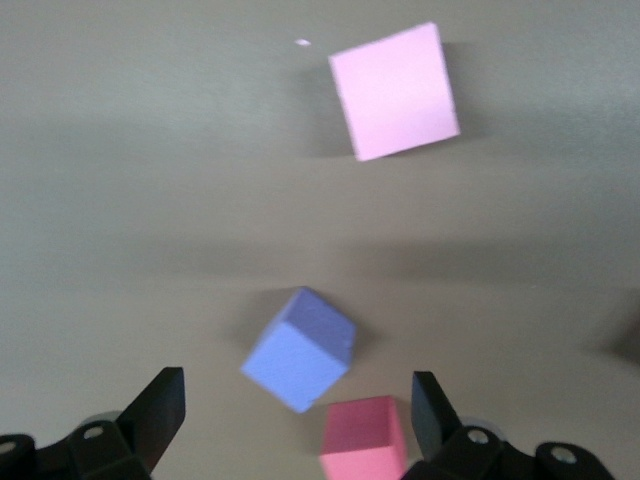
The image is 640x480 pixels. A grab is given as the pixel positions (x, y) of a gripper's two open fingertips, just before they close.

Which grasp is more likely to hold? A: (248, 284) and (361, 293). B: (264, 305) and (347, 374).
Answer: B

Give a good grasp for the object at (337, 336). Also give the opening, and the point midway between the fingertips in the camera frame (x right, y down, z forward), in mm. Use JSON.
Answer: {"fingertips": [[259, 310], [342, 379]], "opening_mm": 90, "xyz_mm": [-18, 83, 316]}

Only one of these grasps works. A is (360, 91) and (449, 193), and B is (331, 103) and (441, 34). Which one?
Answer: B

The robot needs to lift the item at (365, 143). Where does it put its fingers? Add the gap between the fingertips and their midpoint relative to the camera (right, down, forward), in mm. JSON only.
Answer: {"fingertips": [[333, 117], [457, 77]], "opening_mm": 81, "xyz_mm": [45, -94, 248]}

